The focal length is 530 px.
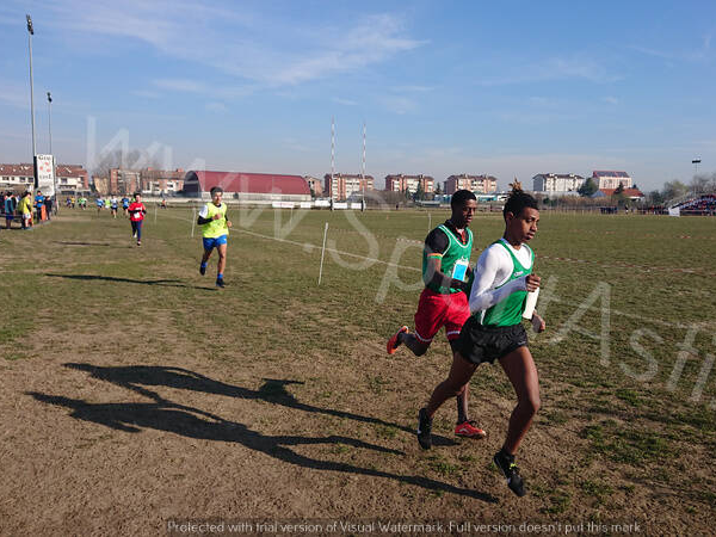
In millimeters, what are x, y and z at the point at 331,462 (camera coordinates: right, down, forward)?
(-204, 1527, 4227)

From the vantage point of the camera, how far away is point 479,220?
51441 mm

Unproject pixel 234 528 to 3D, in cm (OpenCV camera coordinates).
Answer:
(-76, 162, 340)

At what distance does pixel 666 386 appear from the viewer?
5730 mm

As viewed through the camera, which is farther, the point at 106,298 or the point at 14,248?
the point at 14,248

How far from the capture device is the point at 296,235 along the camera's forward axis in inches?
1130

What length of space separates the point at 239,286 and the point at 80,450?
25.9ft

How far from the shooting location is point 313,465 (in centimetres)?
417

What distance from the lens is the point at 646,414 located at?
4.96 meters

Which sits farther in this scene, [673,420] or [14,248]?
[14,248]

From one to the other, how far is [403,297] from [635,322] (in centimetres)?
452

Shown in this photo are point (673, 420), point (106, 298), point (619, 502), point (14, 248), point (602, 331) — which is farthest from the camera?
point (14, 248)

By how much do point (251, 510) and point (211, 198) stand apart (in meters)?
9.43

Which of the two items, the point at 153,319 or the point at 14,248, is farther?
the point at 14,248

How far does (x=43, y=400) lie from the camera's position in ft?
18.2

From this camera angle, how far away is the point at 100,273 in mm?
14368

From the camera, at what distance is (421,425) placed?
4453 millimetres

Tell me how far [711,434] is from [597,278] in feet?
31.3

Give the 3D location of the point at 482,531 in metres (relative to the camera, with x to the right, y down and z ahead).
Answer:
(0.79, 1.66, 3.30)

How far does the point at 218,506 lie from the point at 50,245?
69.5ft

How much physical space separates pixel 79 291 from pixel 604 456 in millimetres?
10876

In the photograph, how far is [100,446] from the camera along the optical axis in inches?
178

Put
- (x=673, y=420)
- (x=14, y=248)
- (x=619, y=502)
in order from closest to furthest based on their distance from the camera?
(x=619, y=502) → (x=673, y=420) → (x=14, y=248)
